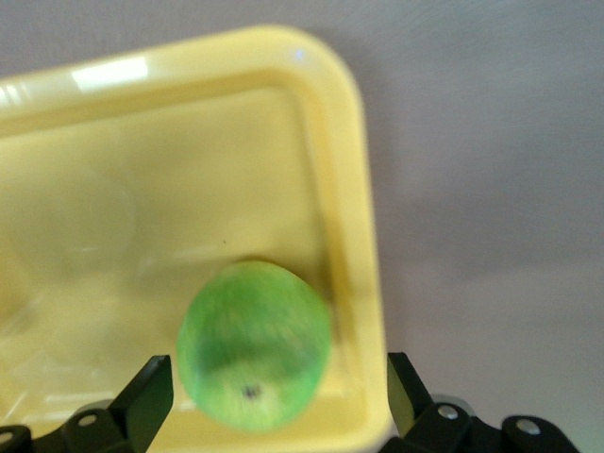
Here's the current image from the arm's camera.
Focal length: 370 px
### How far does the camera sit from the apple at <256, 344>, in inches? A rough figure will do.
roughly 7 inches

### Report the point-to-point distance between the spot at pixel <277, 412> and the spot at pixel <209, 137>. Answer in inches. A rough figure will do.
roughly 5 inches

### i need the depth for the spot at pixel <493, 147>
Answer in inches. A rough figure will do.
roughly 7 inches

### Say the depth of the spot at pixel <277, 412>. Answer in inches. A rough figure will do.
roughly 7 inches

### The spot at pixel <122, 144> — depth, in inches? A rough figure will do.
roughly 7 inches

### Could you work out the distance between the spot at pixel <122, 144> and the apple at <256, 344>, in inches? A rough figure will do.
roughly 5 inches

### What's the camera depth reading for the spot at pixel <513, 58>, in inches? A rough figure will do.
roughly 6 inches

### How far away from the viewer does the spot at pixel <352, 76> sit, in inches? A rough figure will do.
roughly 6 inches

